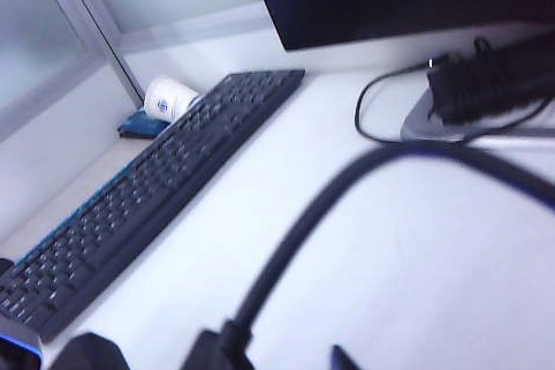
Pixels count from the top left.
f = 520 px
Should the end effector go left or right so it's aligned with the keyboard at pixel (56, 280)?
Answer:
left
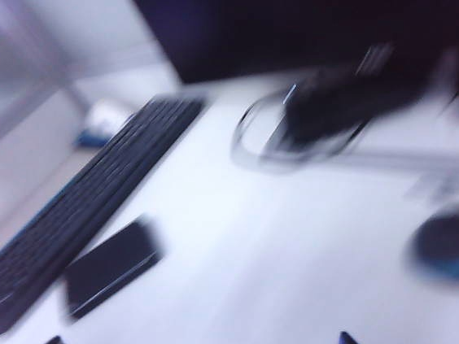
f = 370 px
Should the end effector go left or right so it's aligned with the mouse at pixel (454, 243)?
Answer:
right
